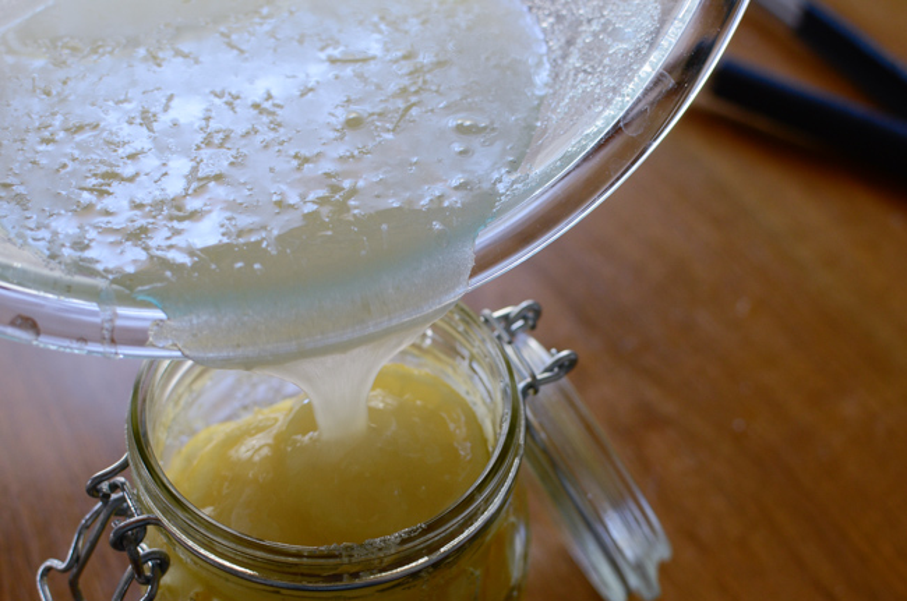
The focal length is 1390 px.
Input: what depth is the yellow mixture in jar at [338, 472] at
Roughly is fine.
Output: 35 cm
Input: Between the jar mouth at [339, 555] and the yellow mixture in jar at [338, 472], how far is it? Roughly is fine.
Output: 3 cm
Input: Determine the length of the yellow mixture in jar at [338, 472]. Roughly is fine.
Output: 8 cm
